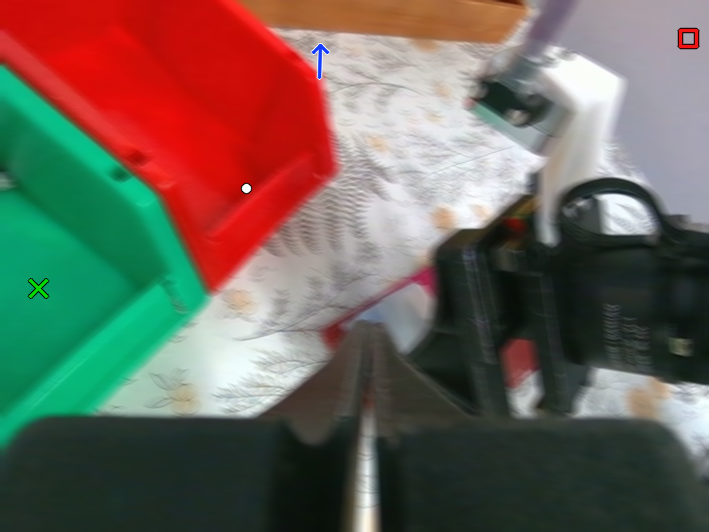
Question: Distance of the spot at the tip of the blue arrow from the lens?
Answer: 401mm

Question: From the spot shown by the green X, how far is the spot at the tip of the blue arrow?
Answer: 284mm

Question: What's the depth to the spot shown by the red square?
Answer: 525mm

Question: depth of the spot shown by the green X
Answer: 235mm

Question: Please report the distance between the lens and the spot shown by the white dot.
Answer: 309mm

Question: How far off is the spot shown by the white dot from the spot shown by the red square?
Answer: 544mm

